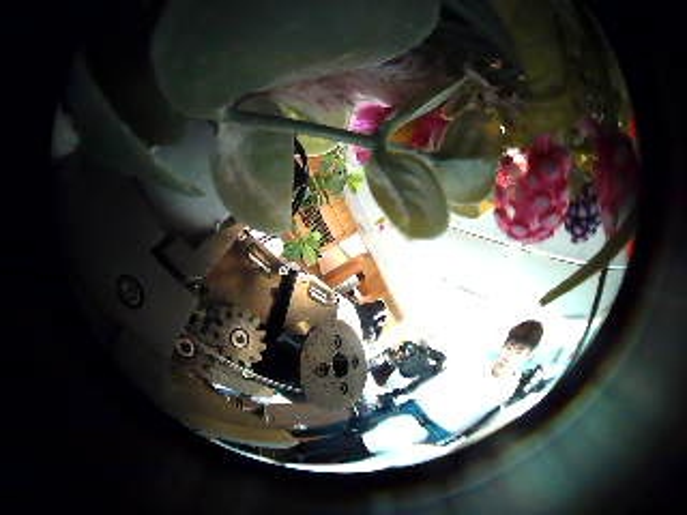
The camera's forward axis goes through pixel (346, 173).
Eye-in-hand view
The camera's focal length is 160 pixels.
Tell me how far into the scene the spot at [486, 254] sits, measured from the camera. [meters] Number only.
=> 1.54
